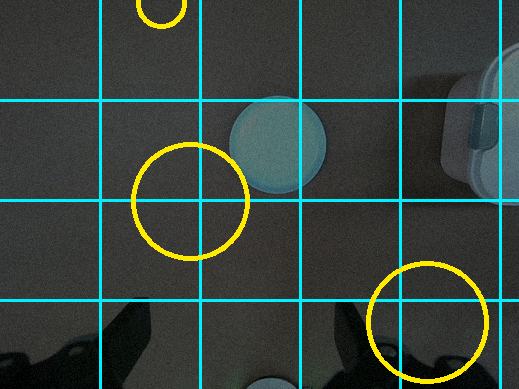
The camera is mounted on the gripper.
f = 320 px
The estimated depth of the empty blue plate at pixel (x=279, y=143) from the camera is 61cm.
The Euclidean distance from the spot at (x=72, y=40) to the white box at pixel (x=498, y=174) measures 77cm.
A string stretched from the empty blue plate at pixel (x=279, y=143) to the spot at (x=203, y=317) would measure 42cm.
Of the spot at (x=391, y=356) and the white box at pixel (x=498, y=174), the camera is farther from the white box at pixel (x=498, y=174).
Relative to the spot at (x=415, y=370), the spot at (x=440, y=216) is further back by 54cm.
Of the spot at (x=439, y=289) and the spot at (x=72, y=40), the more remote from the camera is the spot at (x=439, y=289).
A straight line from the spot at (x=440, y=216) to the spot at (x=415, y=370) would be 63cm long.
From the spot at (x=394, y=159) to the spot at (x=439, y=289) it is 31cm.
